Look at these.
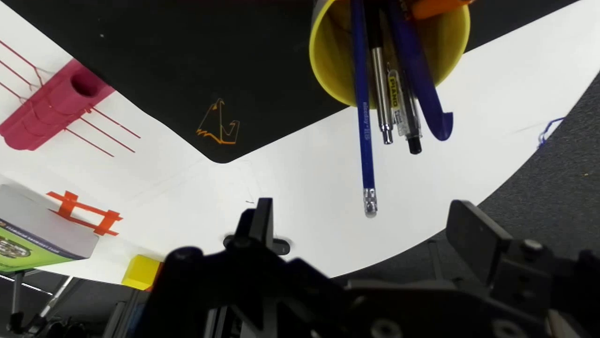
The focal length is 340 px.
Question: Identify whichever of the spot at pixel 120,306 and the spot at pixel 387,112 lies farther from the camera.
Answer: Given the spot at pixel 120,306 and the spot at pixel 387,112, the farther one from the lens is the spot at pixel 120,306.

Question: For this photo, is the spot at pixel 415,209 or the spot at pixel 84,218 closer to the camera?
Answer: Depth-wise, of the spot at pixel 415,209 and the spot at pixel 84,218, the nearer is the spot at pixel 415,209.

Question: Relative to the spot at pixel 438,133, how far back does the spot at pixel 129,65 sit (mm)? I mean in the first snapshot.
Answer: With the spot at pixel 438,133 set to zero depth, the spot at pixel 129,65 sits at 145 millimetres.

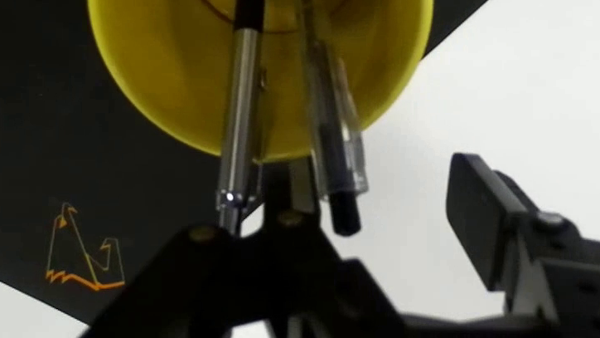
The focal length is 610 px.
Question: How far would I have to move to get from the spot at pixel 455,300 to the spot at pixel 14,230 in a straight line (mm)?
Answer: The straight-line distance between the spot at pixel 455,300 and the spot at pixel 14,230 is 257 millimetres.

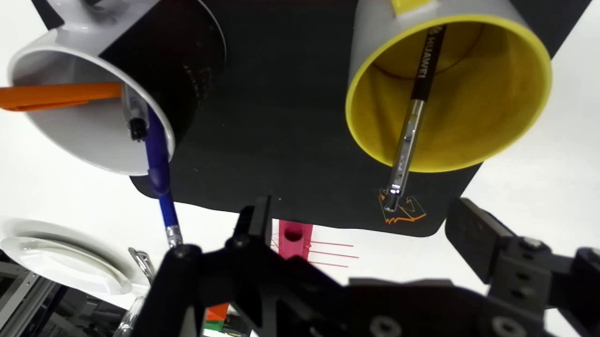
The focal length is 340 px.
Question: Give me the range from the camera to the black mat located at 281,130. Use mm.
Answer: The depth of the black mat located at 281,130 is 317 millimetres.

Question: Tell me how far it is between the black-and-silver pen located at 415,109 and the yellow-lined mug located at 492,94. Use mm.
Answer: Measured point to point, the black-and-silver pen located at 415,109 and the yellow-lined mug located at 492,94 are 44 millimetres apart.

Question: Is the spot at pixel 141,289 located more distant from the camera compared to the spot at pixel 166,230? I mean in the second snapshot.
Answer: No.

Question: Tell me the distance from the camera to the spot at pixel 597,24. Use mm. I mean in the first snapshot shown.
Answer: The depth of the spot at pixel 597,24 is 266 millimetres.

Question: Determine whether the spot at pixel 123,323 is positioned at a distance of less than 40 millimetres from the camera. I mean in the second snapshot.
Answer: No.

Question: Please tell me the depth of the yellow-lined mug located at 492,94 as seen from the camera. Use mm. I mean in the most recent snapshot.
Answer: From where the picture was taken, the yellow-lined mug located at 492,94 is about 185 millimetres away.

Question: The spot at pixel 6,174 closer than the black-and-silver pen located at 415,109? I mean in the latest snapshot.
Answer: No.

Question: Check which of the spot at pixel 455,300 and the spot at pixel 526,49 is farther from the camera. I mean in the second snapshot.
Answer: Between the spot at pixel 455,300 and the spot at pixel 526,49, the greater distance from the camera belongs to the spot at pixel 455,300.

